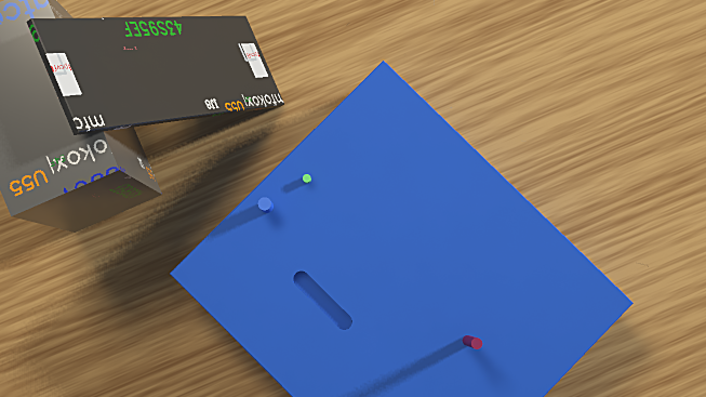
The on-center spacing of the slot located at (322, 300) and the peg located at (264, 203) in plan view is 2 in.
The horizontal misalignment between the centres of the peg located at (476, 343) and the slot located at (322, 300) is 3 in.
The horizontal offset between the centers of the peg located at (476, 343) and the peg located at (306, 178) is 5 in.
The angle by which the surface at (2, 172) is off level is 0°.
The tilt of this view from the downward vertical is 5°.
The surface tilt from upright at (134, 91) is 34°.
